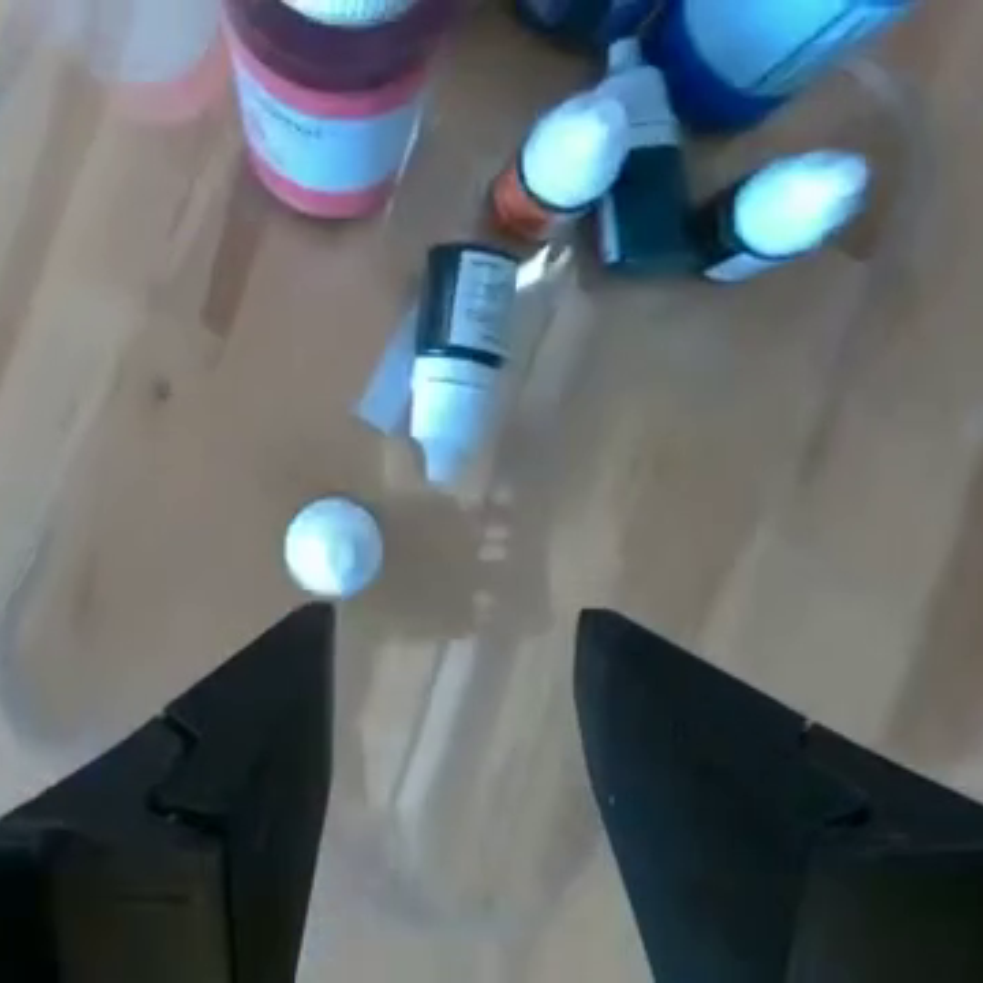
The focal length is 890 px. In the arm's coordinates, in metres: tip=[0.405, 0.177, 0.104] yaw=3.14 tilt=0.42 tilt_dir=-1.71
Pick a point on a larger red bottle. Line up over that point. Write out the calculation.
Larger red bottle: at (334, 55)
Going straight down, the gripper lands at: (413, 611)
Offset right in the picture ≈ -0.017 m
Offset up in the picture ≈ 0.077 m
Picture right, in the arm's axes = (cos(yaw), sin(yaw)) = (cos(3.14), sin(3.14)) = (-1.000, 0.002)
Picture up, in the arm's axes = (-sin(yaw), cos(yaw)) = (-0.002, -1.000)
Move = offset right × picture right + offset up × picture up = -0.017 × (-1.000, 0.002) + 0.077 × (-0.002, -1.000) = (0.017, -0.077) m
Target = tip + move = (0.405, 0.177) + (0.017, -0.077) = (0.422, 0.100) m
Length of the move = √(0.017² + (-0.077)²) = 0.079 m
Lined up to begin with (within 0.02 m)? 0.079 ≥ 0.02, so no
